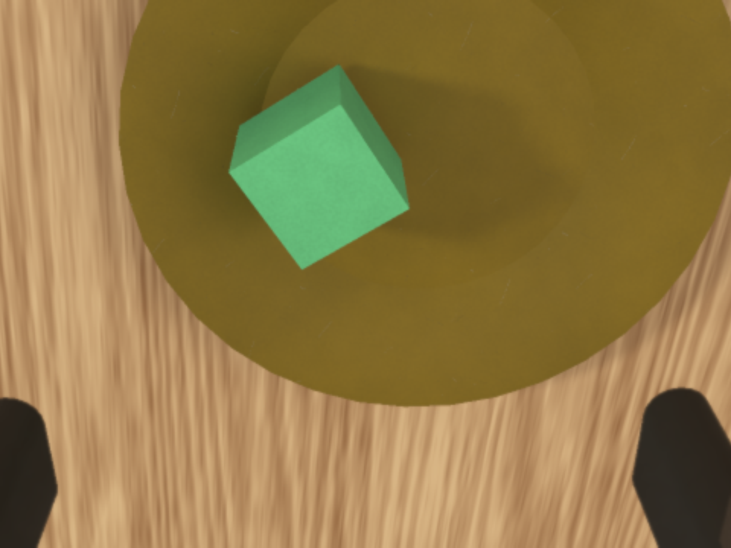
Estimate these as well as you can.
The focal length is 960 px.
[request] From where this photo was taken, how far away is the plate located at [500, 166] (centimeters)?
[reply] 27.2 cm
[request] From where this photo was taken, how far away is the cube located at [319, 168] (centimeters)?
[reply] 23.3 cm
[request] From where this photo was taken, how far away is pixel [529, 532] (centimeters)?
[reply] 34.6 cm
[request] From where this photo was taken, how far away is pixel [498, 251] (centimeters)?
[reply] 28.5 cm
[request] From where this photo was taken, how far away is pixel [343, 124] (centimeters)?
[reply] 22.7 cm
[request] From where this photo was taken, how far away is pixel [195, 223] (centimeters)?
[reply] 26.8 cm
